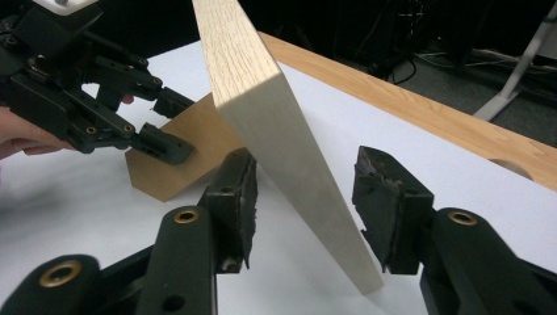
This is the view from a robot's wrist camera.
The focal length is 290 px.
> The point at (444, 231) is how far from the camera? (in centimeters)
6.2 centimeters
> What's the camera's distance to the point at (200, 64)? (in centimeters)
49.5 centimeters
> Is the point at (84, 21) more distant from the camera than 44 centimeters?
no
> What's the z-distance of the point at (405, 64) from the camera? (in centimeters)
172.1 centimeters
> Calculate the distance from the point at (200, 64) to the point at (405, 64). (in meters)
1.575 meters
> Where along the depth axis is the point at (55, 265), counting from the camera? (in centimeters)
5.5 centimeters
